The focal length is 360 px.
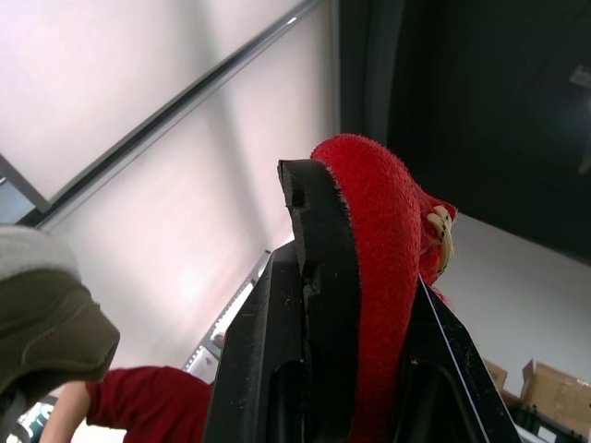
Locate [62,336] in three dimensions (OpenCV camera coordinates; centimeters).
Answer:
(-13.2, 6.5, 20.3)

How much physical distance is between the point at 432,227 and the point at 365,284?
5.0cm

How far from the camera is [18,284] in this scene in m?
0.198

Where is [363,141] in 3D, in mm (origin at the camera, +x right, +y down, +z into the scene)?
(14, -17, 76)

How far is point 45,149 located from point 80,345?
0.926 metres

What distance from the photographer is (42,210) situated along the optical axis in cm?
98.8

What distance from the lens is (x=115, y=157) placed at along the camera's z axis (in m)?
1.108

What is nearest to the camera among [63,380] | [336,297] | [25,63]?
[336,297]

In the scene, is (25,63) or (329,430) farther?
(25,63)

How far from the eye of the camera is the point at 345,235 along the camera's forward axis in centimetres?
6.4

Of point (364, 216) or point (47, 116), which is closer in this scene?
point (364, 216)

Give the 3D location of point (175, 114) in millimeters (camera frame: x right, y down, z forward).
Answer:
(-401, -357, 1210)

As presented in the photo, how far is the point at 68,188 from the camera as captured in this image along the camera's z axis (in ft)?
3.381

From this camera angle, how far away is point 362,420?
63 millimetres

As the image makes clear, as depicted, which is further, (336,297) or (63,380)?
(63,380)

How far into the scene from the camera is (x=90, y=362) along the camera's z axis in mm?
207

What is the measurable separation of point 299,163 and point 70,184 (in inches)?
44.89

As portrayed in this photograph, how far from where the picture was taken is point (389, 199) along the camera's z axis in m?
0.064

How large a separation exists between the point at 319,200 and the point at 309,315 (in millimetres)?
22

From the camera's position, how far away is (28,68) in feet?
2.714

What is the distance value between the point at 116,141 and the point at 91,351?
3.359ft

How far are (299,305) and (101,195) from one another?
47.60 inches

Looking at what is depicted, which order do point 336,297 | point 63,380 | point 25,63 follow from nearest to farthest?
point 336,297 → point 63,380 → point 25,63
